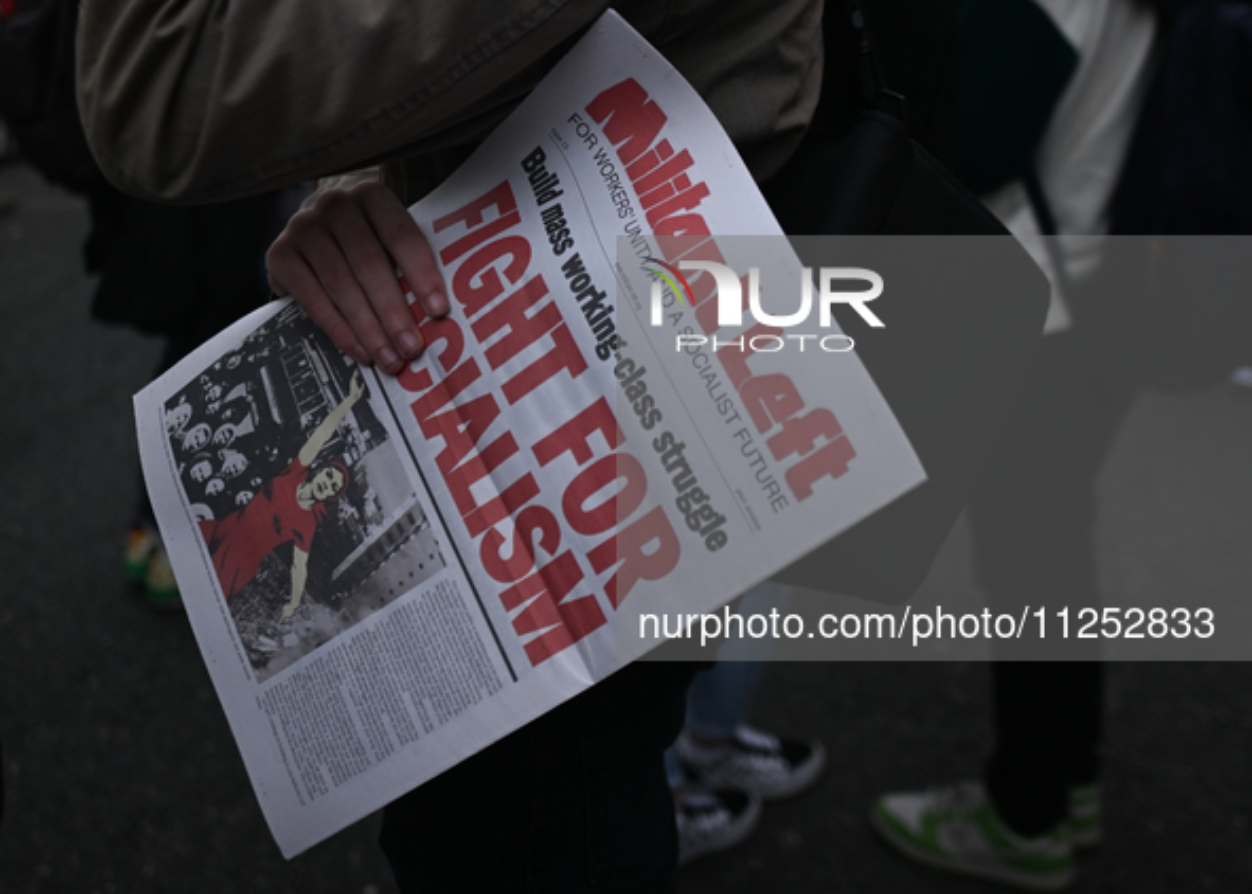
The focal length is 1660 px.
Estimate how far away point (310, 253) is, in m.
1.461
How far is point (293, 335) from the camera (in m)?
1.474
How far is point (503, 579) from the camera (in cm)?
138.2
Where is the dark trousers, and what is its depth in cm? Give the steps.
Location: (1049, 570)
Opposite edges: (1028, 833), (1066, 333)
Span in the image = √((1066 - 1028)² + (833 - 333)²) = 501 px
Actual span ≈ 63.1 cm
Depth = focal length · actual span / span in the image = 1660 · 63.1 / 501 = 209.1 cm
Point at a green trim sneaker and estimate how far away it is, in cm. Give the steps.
Location: (973, 837)
Opposite edges: (873, 806), (1072, 869)
Span in the image = √((1072 - 873)² + (869 - 806)²) = 209 px
Actual span ≈ 28.4 cm
Depth = focal length · actual span / span in the image = 1660 · 28.4 / 209 = 225.6 cm
